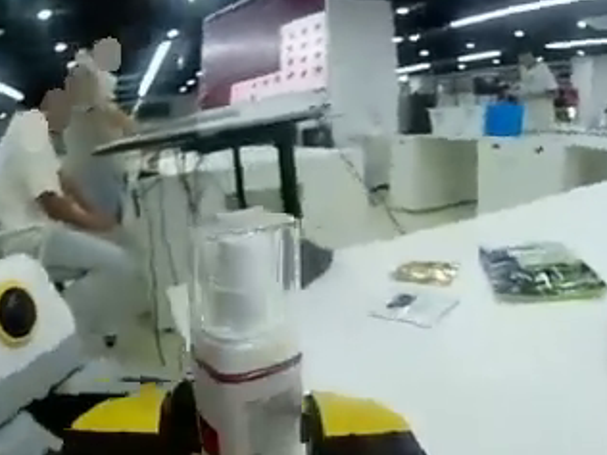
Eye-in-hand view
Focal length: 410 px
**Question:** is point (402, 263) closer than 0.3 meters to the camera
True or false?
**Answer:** False

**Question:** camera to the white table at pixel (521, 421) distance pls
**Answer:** About 0.18 meters

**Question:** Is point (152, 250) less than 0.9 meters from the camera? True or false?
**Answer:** False

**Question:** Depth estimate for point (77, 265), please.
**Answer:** About 1.31 meters

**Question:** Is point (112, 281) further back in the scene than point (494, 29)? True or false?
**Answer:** False

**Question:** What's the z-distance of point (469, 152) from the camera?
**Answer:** About 3.40 meters

